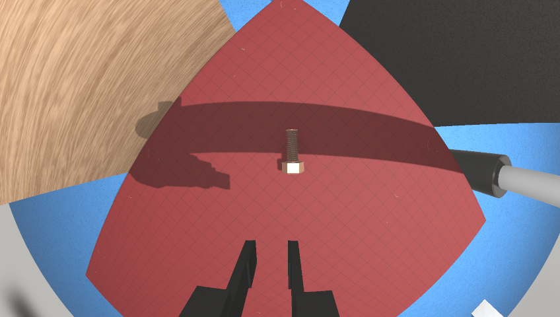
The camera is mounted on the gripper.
From the camera, how far is the bolt at pixel column 292, row 158?
=> It's roughly 27 centimetres from the lens.
From the camera, how far is the point at column 451, row 109?
=> It's roughly 57 centimetres from the lens.
From the camera, how far is the point at column 237, row 138?
=> It's roughly 29 centimetres from the lens.
From the camera, how far is the point at column 403, row 191?
=> It's roughly 28 centimetres from the lens.
From the camera, how far is the point at column 228, row 154?
=> It's roughly 29 centimetres from the lens.
